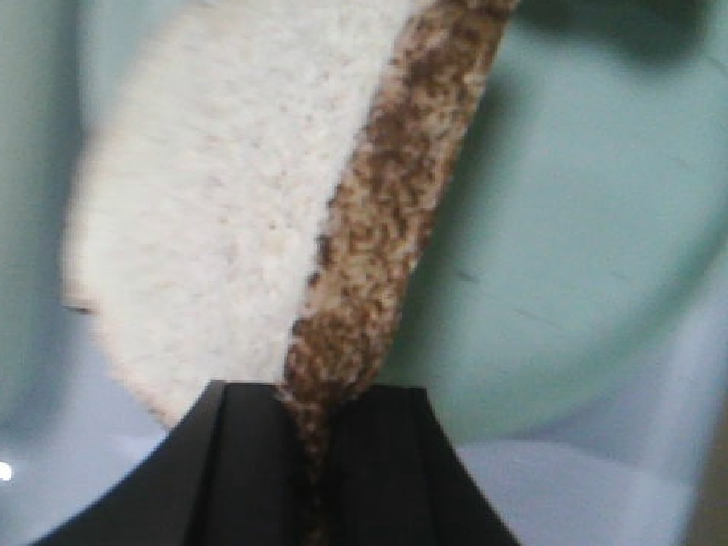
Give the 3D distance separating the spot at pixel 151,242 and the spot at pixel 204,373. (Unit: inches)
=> 1.3 in
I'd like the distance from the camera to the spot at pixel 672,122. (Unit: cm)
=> 15.6 cm
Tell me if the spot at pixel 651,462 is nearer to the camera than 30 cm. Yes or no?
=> Yes
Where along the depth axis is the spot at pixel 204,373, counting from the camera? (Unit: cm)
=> 14.0 cm
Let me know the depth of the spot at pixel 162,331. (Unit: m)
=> 0.151 m
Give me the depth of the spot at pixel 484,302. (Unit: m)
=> 0.180 m
